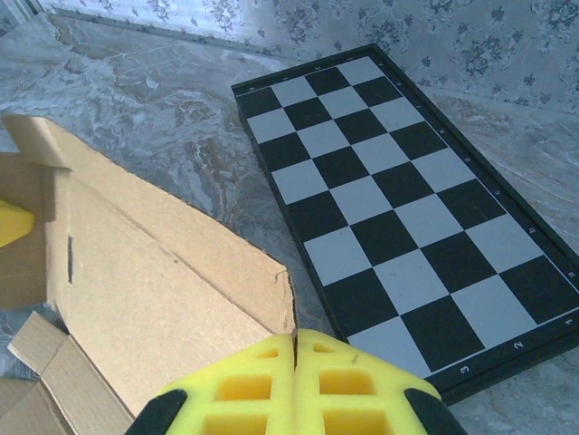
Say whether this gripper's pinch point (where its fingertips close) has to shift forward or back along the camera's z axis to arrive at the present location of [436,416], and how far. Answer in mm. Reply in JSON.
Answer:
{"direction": "back", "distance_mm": 38}

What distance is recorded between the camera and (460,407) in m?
0.24

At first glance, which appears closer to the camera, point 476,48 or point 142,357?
point 142,357

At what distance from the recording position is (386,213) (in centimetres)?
28.8

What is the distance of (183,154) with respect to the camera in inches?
15.82

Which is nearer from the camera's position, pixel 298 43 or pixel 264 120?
pixel 264 120

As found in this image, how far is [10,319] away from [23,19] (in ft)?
1.99

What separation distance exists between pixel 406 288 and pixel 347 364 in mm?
194

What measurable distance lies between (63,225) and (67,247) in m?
0.02

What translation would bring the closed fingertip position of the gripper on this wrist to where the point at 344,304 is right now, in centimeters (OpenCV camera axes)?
(3.7, 2.5, 15.6)

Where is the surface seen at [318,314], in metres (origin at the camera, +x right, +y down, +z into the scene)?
(0.023, 0.078, 0.288)

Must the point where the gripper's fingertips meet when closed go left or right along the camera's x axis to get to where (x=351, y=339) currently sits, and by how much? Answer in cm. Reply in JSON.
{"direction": "right", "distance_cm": 4.0}

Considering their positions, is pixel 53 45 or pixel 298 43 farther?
pixel 53 45

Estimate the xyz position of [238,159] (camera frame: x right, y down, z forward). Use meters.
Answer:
(-0.058, -0.064, 0.390)

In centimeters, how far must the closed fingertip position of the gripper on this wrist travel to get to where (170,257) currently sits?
9.5

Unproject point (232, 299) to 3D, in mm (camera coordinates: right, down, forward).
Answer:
(-23, 32, 139)

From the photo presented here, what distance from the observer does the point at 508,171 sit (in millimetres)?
351

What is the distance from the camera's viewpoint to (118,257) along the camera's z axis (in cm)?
20.6

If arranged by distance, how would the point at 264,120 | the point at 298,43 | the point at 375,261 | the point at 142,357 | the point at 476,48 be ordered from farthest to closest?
the point at 298,43, the point at 476,48, the point at 264,120, the point at 375,261, the point at 142,357

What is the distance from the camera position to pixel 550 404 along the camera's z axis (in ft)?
0.79

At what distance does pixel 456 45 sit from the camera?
0.41 meters

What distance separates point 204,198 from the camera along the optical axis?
364mm

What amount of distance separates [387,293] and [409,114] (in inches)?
7.47

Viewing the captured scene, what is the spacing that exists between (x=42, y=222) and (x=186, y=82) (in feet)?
0.94

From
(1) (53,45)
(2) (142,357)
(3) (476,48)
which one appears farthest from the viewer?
(1) (53,45)

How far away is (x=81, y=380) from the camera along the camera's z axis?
0.868ft

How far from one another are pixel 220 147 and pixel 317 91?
0.12 m
